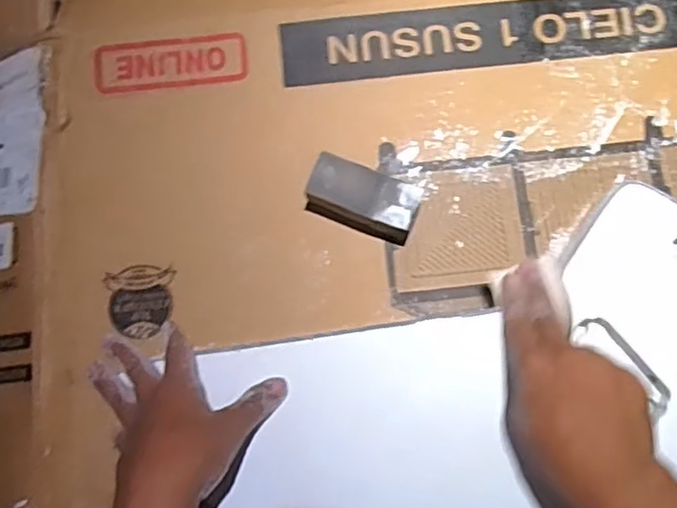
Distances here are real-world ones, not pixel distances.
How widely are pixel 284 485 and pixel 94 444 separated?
16.4cm

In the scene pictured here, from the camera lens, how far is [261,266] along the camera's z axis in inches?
21.07

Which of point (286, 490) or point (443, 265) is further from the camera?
point (443, 265)

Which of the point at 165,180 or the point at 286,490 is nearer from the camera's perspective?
the point at 286,490

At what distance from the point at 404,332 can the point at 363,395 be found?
0.057 metres

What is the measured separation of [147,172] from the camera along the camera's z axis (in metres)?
0.548

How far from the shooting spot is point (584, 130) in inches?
21.24

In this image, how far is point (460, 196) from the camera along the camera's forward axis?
0.536 meters

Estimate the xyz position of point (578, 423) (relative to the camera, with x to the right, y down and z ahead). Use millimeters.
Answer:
(144, 100, 383)

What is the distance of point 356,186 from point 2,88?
35.2cm

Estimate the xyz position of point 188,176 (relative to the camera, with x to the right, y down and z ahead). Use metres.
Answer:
(-0.130, -0.069, 0.549)

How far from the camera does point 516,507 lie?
0.453 m

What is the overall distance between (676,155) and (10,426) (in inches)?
23.63

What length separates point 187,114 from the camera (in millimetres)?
555

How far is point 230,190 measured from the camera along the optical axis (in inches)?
21.49

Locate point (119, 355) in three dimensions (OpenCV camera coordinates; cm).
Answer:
(-16.7, 7.6, 49.8)

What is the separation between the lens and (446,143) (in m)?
0.543

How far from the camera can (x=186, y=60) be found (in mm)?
557

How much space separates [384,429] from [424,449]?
32mm

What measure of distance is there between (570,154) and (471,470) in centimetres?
27.5

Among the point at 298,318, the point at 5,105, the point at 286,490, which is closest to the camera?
the point at 286,490

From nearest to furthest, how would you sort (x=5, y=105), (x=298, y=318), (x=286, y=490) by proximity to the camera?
(x=286, y=490), (x=298, y=318), (x=5, y=105)

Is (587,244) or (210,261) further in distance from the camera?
(210,261)
